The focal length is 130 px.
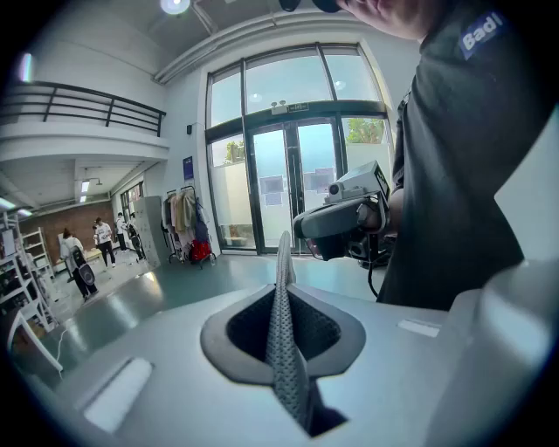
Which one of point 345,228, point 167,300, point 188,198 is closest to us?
point 345,228

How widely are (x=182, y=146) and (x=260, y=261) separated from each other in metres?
2.872

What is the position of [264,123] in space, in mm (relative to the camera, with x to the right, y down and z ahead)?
(-262, -1756, 2026)

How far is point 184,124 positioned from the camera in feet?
6.753

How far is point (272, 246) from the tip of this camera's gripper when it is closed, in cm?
250.5

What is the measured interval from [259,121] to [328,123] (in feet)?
3.960

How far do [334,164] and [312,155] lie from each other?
1.322ft

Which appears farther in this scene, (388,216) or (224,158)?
(224,158)

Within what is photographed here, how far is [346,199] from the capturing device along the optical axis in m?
0.195

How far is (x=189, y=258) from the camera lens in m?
2.261

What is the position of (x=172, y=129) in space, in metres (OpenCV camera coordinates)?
(-2.428, -2.106, 2.139)

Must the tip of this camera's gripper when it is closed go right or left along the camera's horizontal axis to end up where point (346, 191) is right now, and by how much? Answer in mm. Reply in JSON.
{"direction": "right", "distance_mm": 102}

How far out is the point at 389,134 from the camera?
1607 mm

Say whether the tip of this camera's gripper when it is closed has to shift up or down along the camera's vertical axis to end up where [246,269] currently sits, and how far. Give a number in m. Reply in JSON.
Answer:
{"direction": "down", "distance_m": 0.770}

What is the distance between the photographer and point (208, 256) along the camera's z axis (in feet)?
8.152

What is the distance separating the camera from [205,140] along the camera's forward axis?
2310 millimetres

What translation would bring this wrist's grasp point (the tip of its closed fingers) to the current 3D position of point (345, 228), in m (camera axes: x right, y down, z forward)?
(0.073, -0.045, 0.040)

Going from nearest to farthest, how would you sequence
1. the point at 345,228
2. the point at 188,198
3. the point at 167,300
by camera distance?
the point at 345,228
the point at 167,300
the point at 188,198

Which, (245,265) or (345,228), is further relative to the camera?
(245,265)

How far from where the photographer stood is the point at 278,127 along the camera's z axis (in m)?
2.026

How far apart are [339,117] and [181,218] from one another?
3.204 metres

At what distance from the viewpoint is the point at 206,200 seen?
2439 mm

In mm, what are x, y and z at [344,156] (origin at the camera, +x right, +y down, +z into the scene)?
(1066, -1056, 1881)

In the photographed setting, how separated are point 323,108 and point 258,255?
2948mm

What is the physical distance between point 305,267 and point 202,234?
1884 mm

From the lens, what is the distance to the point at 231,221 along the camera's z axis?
2675mm

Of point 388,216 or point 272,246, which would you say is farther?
point 272,246
